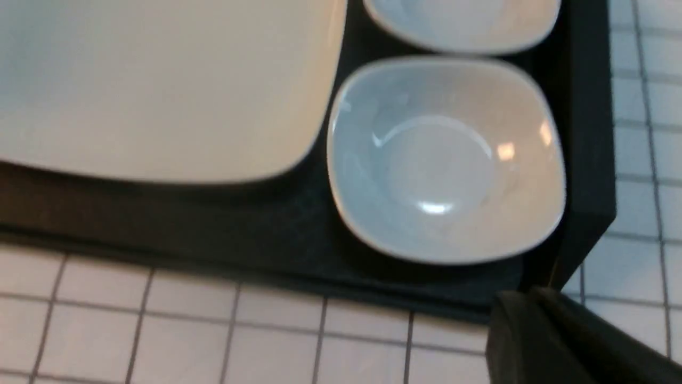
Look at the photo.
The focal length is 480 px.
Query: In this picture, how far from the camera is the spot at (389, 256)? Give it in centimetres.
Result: approximately 26.0 cm
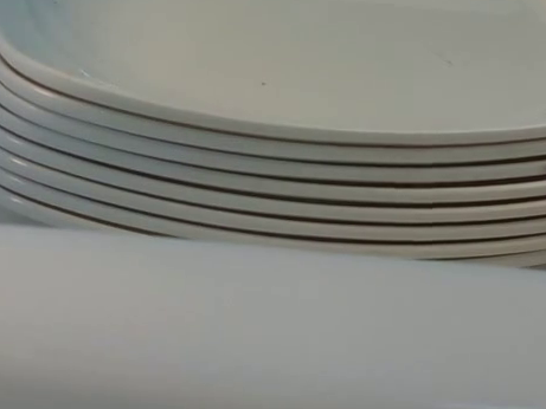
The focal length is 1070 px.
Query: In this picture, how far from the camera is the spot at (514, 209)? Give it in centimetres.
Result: approximately 30.5 cm
